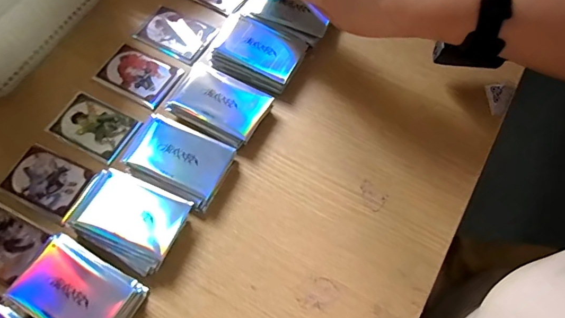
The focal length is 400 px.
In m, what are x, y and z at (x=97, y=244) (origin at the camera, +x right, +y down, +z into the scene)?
(-0.175, 0.081, 0.406)

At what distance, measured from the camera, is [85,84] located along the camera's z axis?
1.649 ft

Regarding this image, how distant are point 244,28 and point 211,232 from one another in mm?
239

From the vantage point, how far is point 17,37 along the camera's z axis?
47.7 centimetres

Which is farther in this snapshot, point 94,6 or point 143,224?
point 94,6

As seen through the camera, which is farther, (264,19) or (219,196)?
(264,19)

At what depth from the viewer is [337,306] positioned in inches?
14.22

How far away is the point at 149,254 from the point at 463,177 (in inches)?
12.40

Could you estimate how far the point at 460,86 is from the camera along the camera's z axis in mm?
432

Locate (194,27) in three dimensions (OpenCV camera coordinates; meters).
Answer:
(-0.109, -0.165, 0.511)

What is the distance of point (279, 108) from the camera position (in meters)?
0.45

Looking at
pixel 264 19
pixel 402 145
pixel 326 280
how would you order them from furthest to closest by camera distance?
pixel 264 19 > pixel 402 145 > pixel 326 280

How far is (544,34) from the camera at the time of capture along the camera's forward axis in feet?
1.04

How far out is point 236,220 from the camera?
408 millimetres

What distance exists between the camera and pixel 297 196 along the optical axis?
40.7 centimetres

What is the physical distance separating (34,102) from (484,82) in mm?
531

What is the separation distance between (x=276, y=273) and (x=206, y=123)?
0.17 meters

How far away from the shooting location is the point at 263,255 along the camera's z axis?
39.0cm

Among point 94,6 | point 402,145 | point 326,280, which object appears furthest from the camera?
point 94,6

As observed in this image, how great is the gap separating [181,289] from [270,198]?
0.385 ft

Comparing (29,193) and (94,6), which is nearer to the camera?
(29,193)

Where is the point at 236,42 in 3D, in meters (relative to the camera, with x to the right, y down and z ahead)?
(-0.051, -0.135, 0.466)

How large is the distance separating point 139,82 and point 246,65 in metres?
0.14
